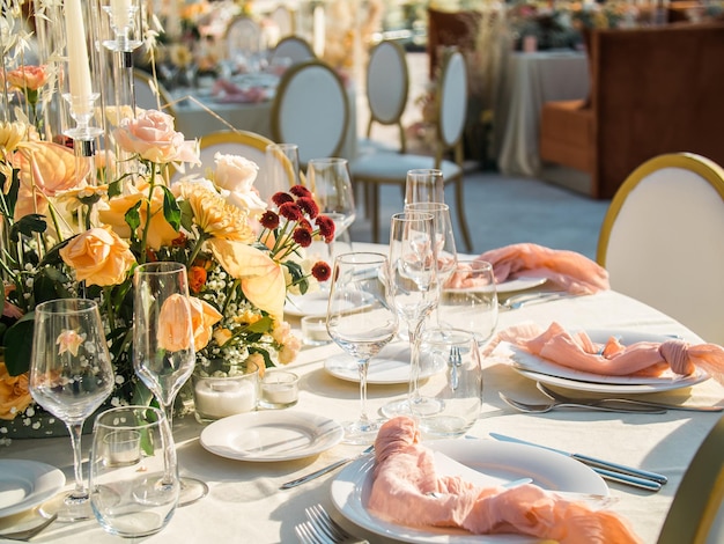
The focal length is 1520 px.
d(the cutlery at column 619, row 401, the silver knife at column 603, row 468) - 0.20m
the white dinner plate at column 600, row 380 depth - 1.83m
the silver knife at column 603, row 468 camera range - 1.61m
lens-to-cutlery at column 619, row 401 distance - 1.80m
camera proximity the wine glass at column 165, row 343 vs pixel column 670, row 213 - the wine glass at column 165, row 343
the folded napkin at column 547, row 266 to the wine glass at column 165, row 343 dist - 0.92m
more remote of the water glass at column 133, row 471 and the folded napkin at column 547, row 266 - the folded napkin
